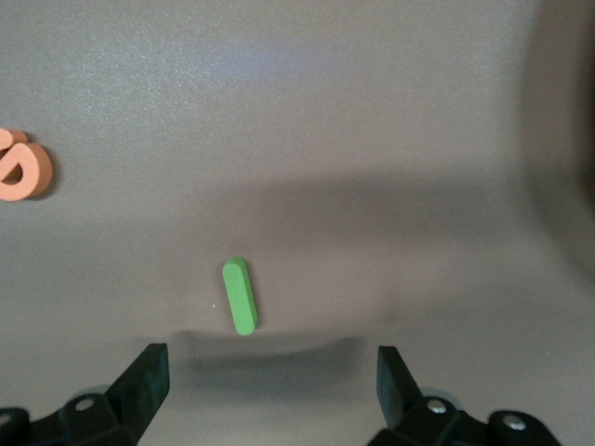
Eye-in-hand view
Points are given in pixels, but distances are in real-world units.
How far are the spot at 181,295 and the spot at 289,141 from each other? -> approximately 8.0 cm
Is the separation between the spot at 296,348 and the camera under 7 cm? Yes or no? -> no
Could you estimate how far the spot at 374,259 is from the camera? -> approximately 15.1 cm
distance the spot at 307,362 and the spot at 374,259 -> approximately 5.6 cm
